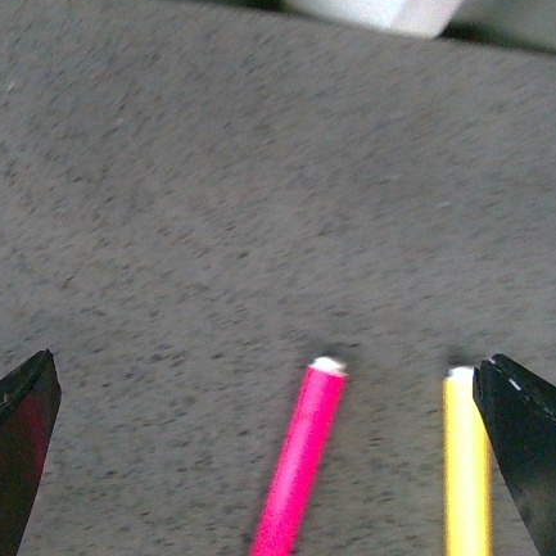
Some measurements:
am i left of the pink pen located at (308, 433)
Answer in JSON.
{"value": true}
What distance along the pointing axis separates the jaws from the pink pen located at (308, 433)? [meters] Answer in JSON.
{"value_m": 0.067}
